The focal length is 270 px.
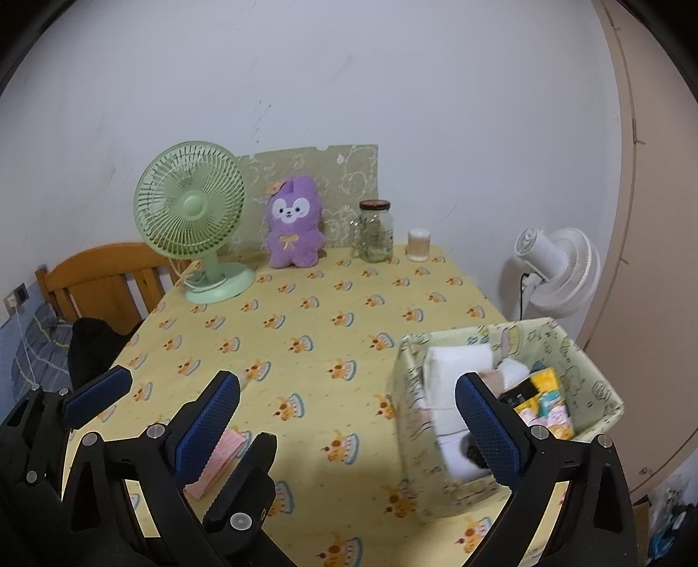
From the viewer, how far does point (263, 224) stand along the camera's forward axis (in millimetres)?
675

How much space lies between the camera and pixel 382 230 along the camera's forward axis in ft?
1.950

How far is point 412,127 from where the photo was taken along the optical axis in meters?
0.568

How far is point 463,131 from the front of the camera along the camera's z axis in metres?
0.569

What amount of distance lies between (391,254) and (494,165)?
419mm

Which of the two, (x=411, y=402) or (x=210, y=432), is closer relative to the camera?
(x=210, y=432)

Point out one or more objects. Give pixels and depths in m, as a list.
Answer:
- box (436, 471): 0.133 m

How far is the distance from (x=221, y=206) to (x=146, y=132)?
462 mm

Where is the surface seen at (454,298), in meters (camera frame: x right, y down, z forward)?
(0.202, 0.000, 0.477)

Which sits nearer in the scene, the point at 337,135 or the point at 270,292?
the point at 270,292

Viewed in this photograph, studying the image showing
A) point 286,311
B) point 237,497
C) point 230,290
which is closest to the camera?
point 237,497

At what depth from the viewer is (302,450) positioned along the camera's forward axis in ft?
0.795

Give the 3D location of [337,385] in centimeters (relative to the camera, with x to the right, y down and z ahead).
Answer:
(-1.2, 10.6, 32.1)

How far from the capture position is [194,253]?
1.413 ft

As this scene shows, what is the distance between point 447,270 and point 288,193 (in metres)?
0.411

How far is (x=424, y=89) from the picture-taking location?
0.511 m

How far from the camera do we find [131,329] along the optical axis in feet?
2.523

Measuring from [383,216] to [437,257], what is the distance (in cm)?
17.7
